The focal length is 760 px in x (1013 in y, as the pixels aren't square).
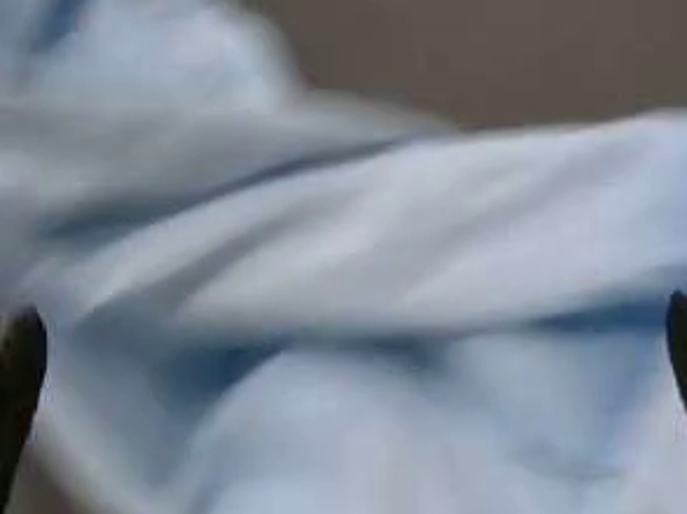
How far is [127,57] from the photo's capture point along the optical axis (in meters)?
0.411

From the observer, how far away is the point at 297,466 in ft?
1.043

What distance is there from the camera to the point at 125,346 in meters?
0.341

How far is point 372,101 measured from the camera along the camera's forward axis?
1.330 feet

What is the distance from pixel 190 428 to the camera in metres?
0.338

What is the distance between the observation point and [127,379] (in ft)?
1.115
